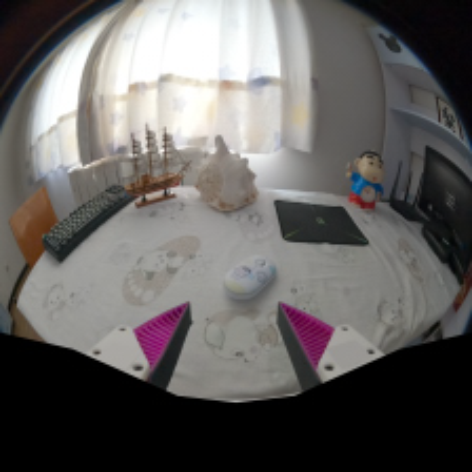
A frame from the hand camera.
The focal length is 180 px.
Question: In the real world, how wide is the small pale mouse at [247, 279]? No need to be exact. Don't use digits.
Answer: Fifty-four millimetres

